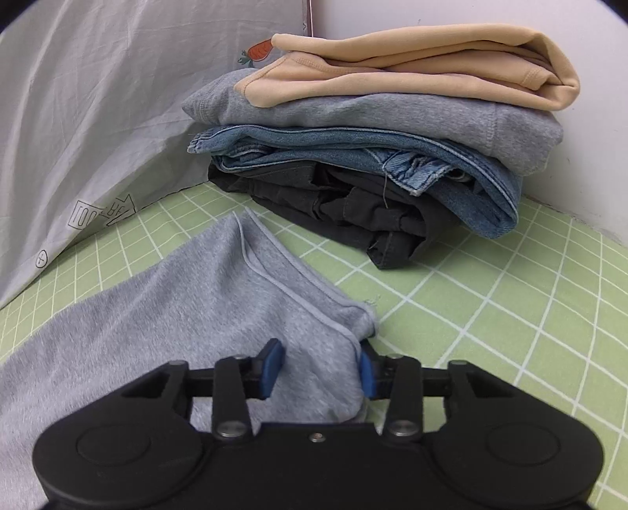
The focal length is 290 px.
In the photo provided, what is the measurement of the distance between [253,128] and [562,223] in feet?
1.129

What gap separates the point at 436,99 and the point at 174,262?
230 mm

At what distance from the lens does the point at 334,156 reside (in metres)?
0.214

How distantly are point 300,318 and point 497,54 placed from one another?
211 mm

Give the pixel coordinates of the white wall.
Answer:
[517,9]

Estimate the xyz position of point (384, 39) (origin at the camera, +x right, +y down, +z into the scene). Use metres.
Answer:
(0.043, -0.158, 0.149)

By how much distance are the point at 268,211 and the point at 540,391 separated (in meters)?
0.296

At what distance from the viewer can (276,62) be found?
0.200 m

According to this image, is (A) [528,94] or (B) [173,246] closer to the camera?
(A) [528,94]

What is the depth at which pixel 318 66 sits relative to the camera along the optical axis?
0.184 m

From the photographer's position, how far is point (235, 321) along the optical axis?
0.543 ft

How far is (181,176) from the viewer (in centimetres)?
38.9

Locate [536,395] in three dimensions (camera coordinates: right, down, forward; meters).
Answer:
(0.124, 0.070, 0.124)

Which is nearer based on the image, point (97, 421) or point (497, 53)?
point (97, 421)

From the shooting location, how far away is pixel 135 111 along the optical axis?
0.288 meters

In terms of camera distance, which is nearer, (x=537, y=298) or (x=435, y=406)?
(x=435, y=406)

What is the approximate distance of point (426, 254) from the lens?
9.01 inches

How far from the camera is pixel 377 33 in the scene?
0.148 metres
